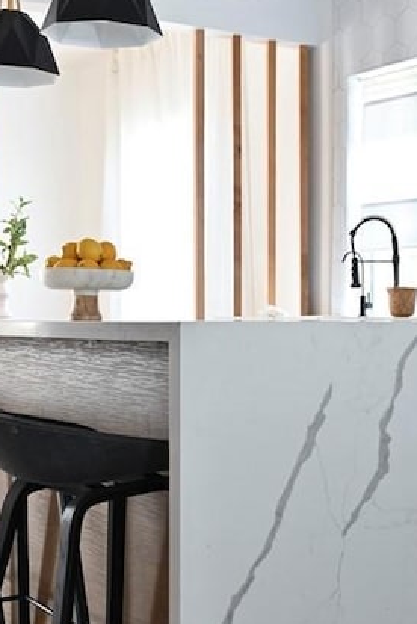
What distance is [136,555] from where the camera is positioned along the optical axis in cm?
260

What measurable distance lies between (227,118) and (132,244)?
4.69ft

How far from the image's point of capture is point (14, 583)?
314 cm

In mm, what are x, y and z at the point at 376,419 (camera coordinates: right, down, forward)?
(311, 199, 2193)

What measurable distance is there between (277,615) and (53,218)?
6454 millimetres

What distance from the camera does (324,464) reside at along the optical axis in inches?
83.7

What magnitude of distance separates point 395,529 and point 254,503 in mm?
333

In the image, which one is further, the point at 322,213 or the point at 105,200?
the point at 105,200

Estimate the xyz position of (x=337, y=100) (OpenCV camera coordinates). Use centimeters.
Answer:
(61, -100, 566)

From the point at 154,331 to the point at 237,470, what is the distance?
0.91 feet

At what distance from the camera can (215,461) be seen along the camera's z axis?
1.99 meters

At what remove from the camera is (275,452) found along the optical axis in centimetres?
207

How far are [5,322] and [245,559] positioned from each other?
91 cm

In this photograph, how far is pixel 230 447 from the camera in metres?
2.01

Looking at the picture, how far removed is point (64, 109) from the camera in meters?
8.30

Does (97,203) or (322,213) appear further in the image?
(97,203)

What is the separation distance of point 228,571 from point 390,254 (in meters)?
3.55

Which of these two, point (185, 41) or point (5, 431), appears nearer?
point (5, 431)

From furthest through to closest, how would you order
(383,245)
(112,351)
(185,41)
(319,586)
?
(185,41) → (383,245) → (112,351) → (319,586)

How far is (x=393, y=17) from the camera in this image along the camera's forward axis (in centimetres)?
530

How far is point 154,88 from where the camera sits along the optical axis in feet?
22.8

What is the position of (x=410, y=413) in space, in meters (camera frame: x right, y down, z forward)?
(0.38, 0.19, 2.24)

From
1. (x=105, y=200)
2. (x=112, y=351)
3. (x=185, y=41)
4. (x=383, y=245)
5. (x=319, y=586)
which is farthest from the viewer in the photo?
(x=105, y=200)
